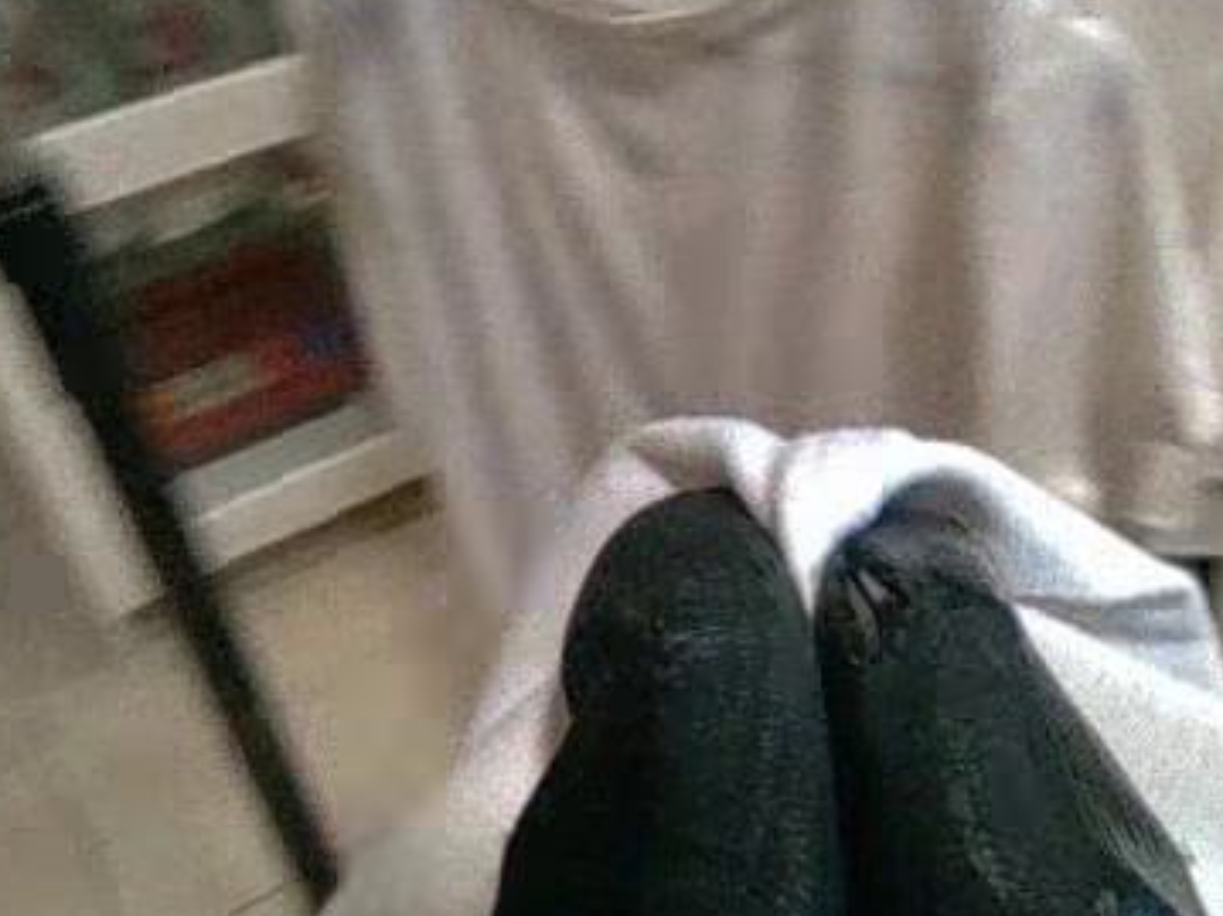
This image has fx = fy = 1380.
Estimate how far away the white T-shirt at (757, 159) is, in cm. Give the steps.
Physical span ≈ 29.0 cm
Edge pixels: (350, 206), (1149, 114)
Apparent span = sqrt((1149 - 350)^2 + (206 - 114)^2) = 804 px
Distance from the camera = focal length * physical span / apparent span = 1380 * 29.0 / 804 = 49.8 cm
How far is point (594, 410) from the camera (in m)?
0.589
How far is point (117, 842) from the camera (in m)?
1.010
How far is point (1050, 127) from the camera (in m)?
0.450
